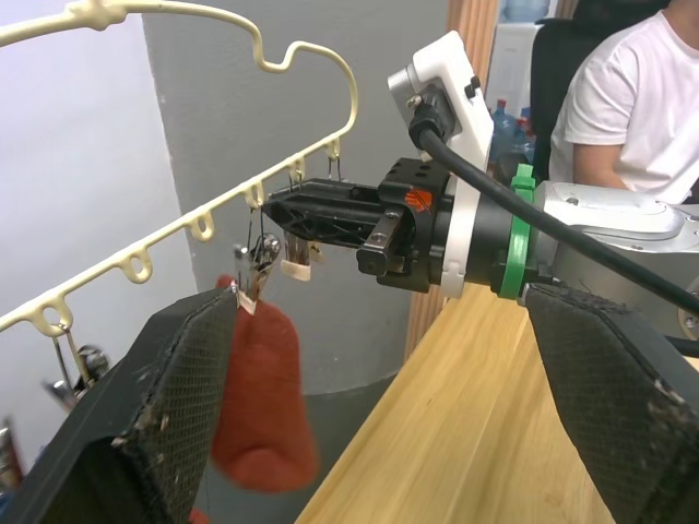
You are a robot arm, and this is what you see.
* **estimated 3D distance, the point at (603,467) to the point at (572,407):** 0.5 inches
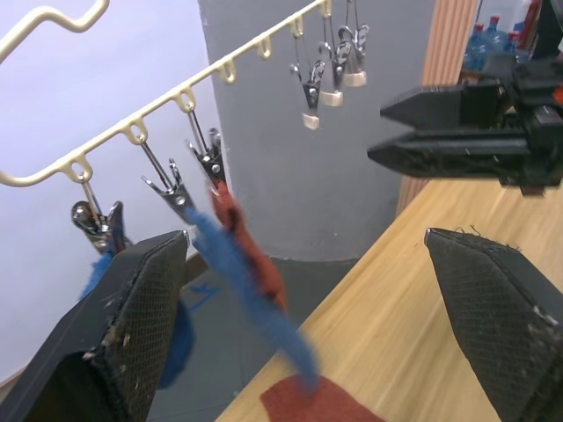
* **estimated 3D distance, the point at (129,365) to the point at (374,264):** 14.2 inches
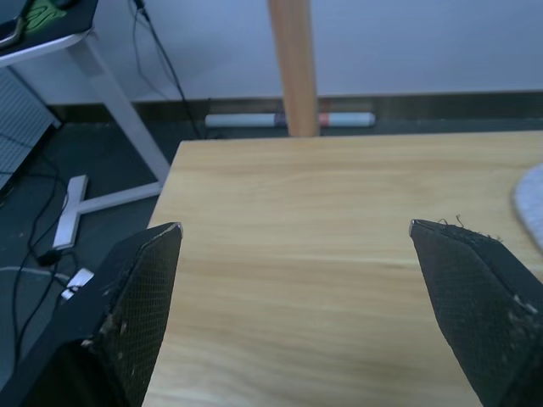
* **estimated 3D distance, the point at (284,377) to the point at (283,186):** 5.0 inches
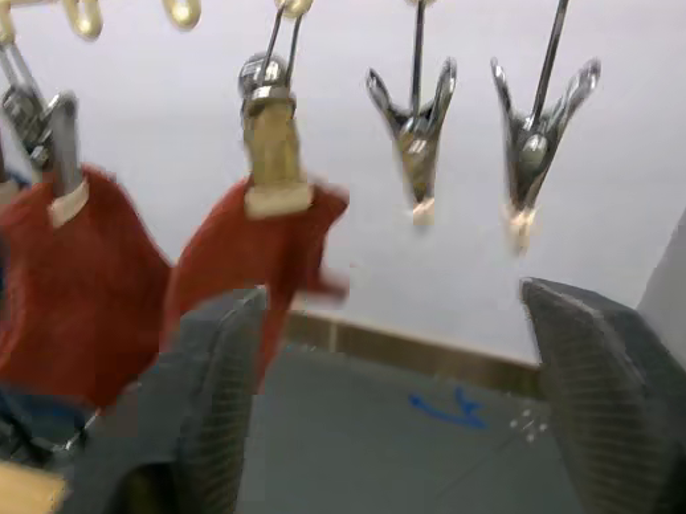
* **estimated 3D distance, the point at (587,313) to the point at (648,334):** 0.4 inches
